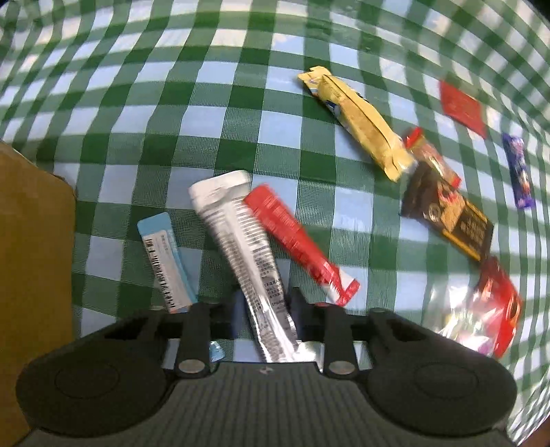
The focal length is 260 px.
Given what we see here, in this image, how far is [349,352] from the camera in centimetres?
6.5

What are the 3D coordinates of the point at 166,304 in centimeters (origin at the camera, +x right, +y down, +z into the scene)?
(-6.9, 5.0, 15.8)

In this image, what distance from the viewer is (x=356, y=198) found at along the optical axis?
0.604 ft

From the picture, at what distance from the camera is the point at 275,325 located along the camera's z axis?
0.14 m

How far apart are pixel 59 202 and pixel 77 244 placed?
0.125ft

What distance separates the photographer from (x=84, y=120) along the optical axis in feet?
0.57

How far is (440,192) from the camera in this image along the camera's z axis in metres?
0.18

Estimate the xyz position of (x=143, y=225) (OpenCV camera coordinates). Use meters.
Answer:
(-0.087, -0.003, 0.165)

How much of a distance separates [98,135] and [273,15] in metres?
0.21

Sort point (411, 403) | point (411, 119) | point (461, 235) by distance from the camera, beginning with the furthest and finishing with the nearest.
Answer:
1. point (411, 119)
2. point (461, 235)
3. point (411, 403)

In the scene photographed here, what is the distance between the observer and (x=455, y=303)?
0.18 m

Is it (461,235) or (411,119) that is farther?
(411,119)

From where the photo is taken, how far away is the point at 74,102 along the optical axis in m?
0.18

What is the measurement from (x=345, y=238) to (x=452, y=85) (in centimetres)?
26.4

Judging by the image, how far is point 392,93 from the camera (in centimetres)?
20.8

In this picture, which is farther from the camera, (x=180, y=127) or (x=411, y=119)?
(x=411, y=119)

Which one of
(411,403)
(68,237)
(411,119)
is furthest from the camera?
(411,119)

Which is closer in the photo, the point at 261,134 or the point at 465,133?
the point at 261,134

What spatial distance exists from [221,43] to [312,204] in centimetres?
18.4

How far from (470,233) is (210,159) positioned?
231 millimetres

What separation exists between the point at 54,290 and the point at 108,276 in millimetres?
45

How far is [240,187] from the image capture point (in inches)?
5.86

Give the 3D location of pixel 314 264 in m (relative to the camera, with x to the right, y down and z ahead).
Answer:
(0.031, 0.023, 0.169)
